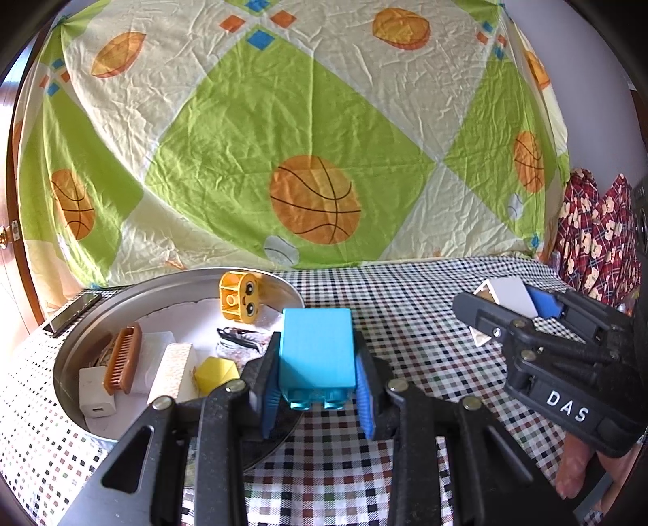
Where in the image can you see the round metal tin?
[71, 347]

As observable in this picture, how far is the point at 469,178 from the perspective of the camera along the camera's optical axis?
0.41 metres

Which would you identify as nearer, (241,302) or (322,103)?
(241,302)

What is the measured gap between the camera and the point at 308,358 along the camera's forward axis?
98 mm

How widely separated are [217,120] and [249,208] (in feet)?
0.53

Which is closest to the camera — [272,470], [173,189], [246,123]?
[272,470]

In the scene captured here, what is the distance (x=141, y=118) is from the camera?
281mm

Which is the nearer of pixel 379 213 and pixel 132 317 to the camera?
pixel 132 317

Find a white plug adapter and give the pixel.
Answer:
(96, 394)

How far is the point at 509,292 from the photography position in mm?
116

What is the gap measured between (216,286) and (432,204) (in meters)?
0.41

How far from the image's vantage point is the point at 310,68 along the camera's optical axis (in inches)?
11.80

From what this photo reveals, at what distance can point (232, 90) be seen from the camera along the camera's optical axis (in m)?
0.30

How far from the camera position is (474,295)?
121mm

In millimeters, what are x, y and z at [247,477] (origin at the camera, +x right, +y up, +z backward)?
(-48, -140, -125)

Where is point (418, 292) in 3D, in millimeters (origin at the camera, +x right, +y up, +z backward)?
(162, -26, -373)

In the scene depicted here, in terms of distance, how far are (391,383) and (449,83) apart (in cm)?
54.4

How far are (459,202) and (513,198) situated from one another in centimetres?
18.0

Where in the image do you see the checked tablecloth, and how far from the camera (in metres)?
[405,314], 0.318 metres

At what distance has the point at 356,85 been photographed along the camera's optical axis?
322mm
